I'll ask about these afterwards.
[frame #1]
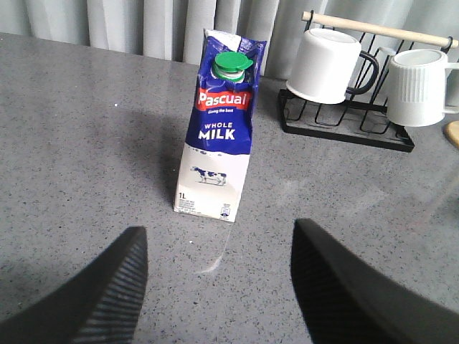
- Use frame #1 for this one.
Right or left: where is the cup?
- Right.
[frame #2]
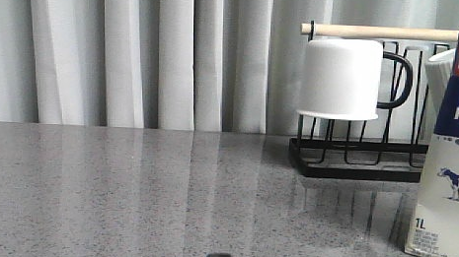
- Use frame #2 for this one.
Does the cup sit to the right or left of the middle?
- Right.
